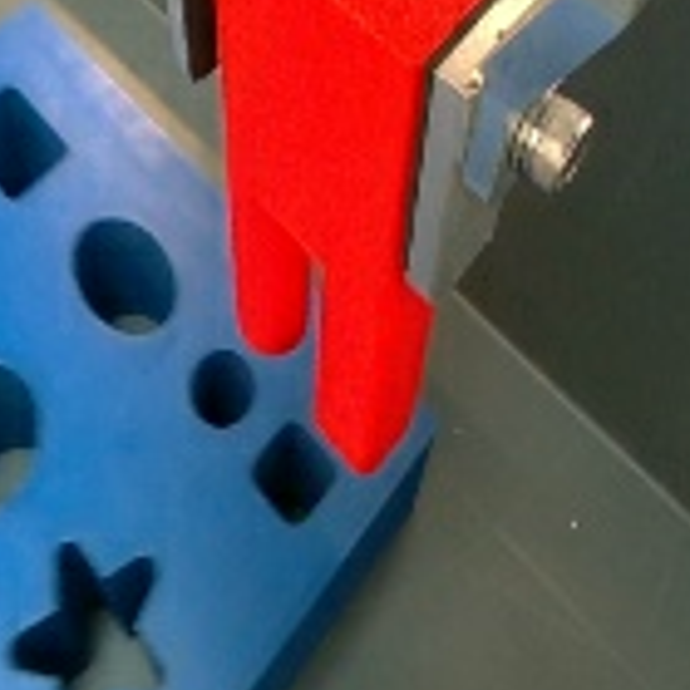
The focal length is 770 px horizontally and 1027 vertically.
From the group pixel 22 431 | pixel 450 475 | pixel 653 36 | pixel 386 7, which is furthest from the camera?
pixel 450 475

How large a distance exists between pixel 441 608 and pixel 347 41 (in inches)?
8.19

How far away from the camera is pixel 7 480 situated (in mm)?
291

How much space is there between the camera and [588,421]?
0.33 m

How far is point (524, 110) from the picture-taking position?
0.11m

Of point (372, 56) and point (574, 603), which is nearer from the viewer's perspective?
point (372, 56)

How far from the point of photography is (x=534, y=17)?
4.03 inches

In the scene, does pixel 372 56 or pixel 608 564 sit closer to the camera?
pixel 372 56

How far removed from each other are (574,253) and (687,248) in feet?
0.14

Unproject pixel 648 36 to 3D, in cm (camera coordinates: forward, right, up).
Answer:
(25.2, 9.7, 7.5)

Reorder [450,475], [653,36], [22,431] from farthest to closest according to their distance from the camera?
[450,475] → [22,431] → [653,36]

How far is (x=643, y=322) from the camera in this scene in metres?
0.30

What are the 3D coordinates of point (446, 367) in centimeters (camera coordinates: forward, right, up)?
(33.2, 4.2, -0.7)

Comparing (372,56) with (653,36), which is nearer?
(372,56)

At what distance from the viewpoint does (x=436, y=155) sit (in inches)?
4.58

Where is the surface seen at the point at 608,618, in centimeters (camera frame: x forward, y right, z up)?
(29.5, 9.7, -7.5)

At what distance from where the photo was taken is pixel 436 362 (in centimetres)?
33.3

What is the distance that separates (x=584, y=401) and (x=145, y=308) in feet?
0.61

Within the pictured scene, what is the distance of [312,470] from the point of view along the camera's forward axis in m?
0.27

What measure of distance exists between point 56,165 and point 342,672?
0.633 ft

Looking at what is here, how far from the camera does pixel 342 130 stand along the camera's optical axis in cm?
12.8

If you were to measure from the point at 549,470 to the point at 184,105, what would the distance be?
0.22 m

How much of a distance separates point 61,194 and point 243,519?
0.408ft
